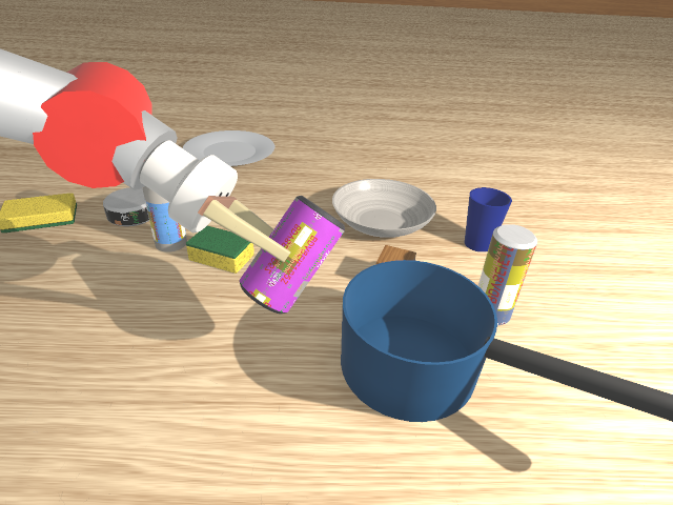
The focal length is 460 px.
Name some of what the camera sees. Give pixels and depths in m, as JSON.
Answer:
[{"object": "plate", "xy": [230, 146], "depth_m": 1.077}, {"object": "sponge", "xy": [37, 213], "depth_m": 0.765}, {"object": "can", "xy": [302, 261], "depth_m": 0.492}, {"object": "bowl", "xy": [384, 207], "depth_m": 0.872}]

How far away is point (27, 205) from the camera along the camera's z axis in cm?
78.3

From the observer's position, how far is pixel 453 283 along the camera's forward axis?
57.3cm

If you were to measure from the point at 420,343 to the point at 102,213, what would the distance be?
0.602 m

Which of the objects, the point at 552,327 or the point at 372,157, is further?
the point at 372,157

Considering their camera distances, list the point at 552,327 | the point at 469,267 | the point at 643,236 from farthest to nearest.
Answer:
the point at 643,236, the point at 469,267, the point at 552,327

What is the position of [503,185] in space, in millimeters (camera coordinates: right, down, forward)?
(354, -142, 980)

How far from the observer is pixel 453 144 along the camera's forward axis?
1157 mm

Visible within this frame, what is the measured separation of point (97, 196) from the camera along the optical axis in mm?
870

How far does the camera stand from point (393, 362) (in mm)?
453

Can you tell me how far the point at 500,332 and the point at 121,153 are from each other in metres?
0.506

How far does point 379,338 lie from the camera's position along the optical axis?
23.43 inches

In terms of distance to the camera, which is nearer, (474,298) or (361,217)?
(474,298)

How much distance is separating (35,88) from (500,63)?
186.6 cm

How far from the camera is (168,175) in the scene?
48.1 centimetres

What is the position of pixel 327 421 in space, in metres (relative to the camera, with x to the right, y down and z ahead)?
(-0.010, 0.182, 0.497)

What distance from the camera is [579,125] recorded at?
1.315m

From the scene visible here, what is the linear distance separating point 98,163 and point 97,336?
23.3cm
